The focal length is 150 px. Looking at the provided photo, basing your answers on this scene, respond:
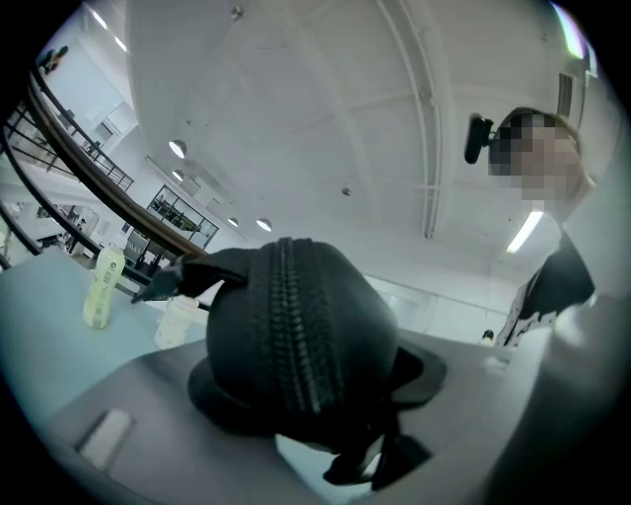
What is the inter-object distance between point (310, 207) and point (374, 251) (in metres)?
2.39

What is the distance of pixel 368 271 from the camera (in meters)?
3.50

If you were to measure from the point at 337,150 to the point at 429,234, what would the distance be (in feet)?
9.10

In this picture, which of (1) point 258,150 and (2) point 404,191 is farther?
(1) point 258,150

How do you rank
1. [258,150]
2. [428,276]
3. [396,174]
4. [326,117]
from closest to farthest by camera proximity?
[326,117] < [396,174] < [428,276] < [258,150]

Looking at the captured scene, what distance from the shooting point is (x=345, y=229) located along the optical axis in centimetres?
433.4

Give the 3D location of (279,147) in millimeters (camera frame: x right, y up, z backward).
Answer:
(-953, 2494, -3066)

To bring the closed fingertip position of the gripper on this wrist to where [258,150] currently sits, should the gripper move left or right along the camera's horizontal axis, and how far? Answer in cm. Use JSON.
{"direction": "left", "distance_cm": 160.9}

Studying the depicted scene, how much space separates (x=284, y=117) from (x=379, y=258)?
3770 millimetres

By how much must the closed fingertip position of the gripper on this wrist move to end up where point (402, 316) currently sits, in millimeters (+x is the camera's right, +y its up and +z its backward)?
(2712, -2063, -4140)

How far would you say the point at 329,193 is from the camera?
150.97 inches

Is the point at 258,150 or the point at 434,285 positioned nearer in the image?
the point at 434,285

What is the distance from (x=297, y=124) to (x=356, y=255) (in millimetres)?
3304

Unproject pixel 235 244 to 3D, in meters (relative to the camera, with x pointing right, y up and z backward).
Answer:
(-4.301, 0.374, -6.984)

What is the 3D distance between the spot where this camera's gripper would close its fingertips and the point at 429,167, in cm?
289.3

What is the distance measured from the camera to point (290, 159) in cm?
331.4

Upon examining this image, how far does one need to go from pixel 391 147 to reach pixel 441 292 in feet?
9.72

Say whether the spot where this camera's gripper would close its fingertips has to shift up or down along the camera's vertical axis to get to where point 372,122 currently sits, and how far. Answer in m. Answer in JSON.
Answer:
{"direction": "up", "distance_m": 2.088}

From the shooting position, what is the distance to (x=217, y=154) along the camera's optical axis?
148.30 inches

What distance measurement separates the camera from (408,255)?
3.21m

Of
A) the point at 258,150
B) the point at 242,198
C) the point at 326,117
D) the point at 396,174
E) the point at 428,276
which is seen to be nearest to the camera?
the point at 326,117

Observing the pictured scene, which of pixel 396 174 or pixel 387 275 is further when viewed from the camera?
pixel 387 275

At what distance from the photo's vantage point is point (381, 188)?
9.615 ft

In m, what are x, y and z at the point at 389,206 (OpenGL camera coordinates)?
(1.678, 1.067, -3.258)

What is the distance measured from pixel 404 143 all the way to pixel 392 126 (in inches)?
13.05

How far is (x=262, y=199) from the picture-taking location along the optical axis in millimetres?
5056

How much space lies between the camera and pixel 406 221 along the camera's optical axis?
3367 mm
